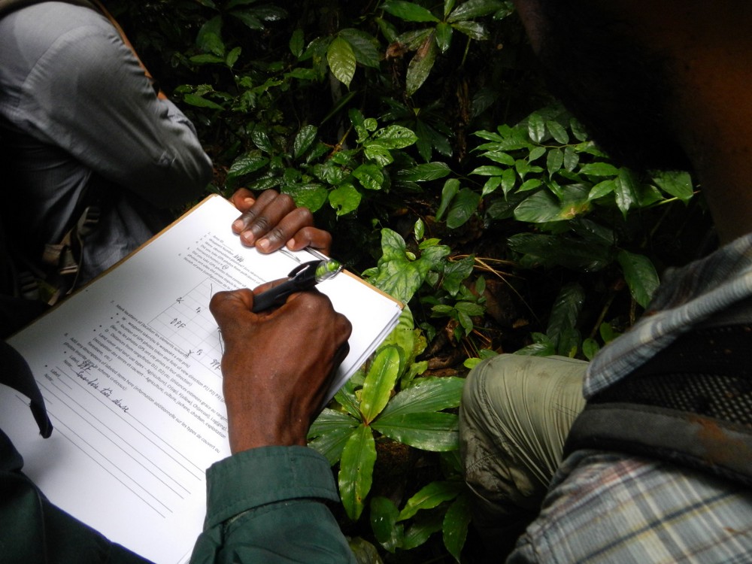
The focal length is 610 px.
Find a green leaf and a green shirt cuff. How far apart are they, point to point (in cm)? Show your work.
Green leaf: at (356, 471), depth ≈ 76.5 cm
Green shirt cuff: at (266, 480), depth ≈ 51.5 cm
Difference in the image plane ≈ 9.7 cm
Depth difference = 76.5 − 51.5 = 25.0 cm
Straight-line distance = √(difference in the image plane² + depth difference²) = √(9.7² + 25.0²) = 26.8 cm
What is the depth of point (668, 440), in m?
0.392
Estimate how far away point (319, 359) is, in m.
0.589
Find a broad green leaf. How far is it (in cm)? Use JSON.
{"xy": [560, 251], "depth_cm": 98.7}
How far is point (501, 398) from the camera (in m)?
0.794
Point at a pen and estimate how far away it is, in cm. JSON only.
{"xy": [297, 283], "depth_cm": 61.6}
